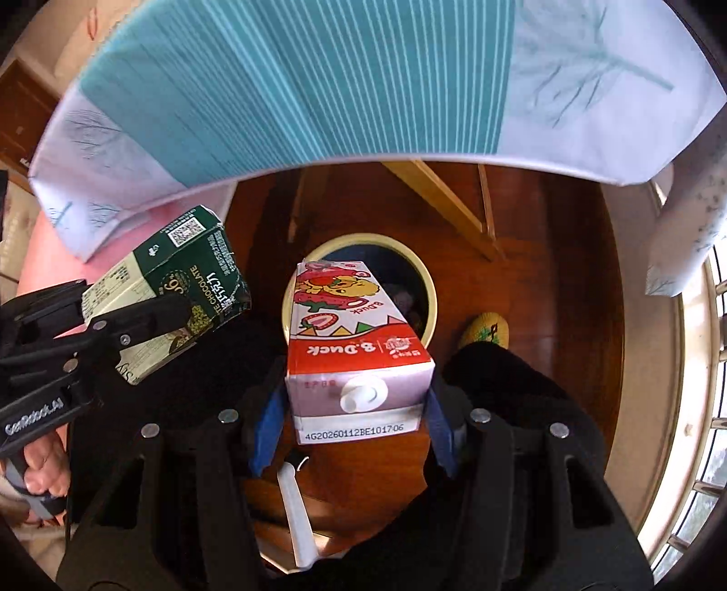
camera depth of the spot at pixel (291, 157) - 0.15 metres
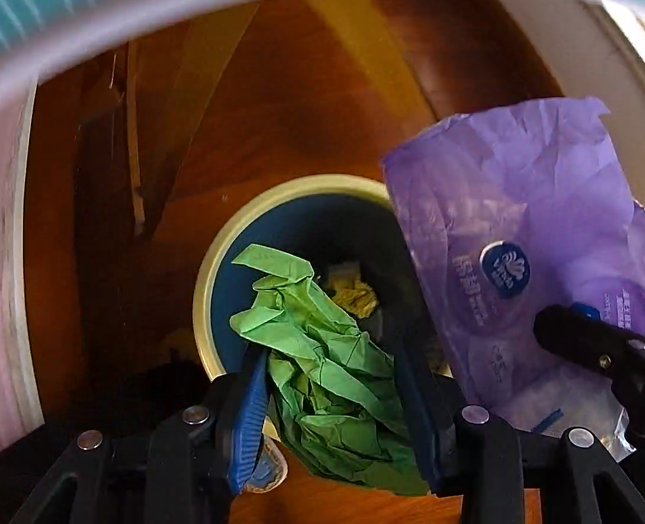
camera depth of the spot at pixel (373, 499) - 0.46 metres
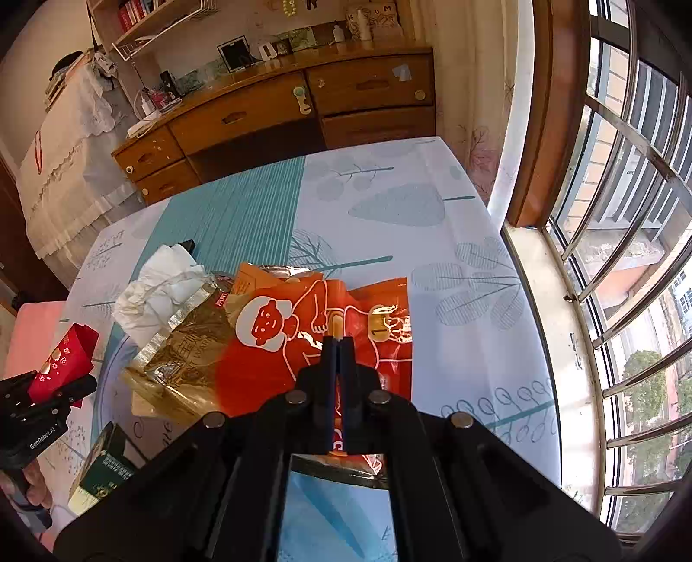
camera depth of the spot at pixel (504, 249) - 0.18 metres
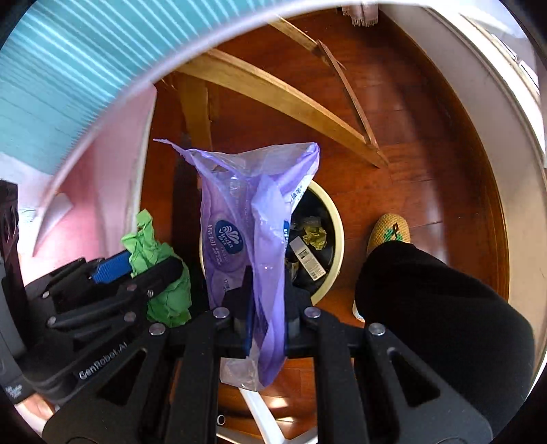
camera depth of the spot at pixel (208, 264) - 0.14 metres
